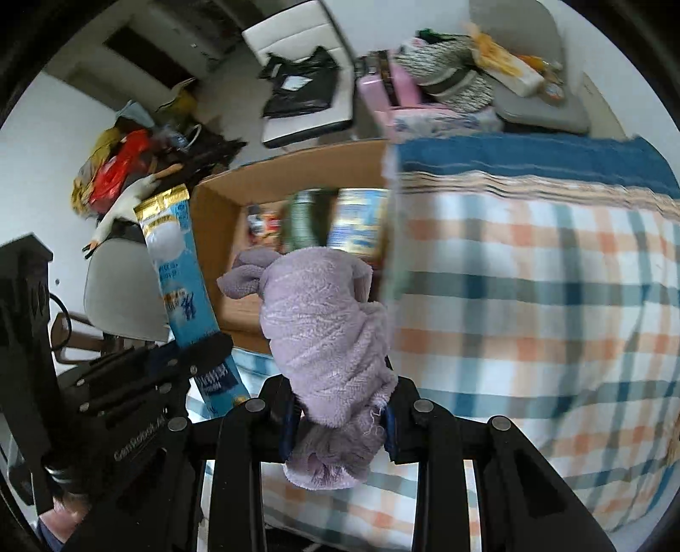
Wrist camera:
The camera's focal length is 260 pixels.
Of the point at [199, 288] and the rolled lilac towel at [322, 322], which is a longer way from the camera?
The point at [199, 288]
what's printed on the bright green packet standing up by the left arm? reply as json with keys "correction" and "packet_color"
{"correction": "the packet by the left arm is blue, not green", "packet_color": "blue"}
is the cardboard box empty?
no, there are packages in it
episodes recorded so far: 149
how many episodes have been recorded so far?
149 episodes
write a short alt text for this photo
a robot gripper holds a fluffy lilac bundle over a checked cloth, beside an open cardboard box with packages inside.
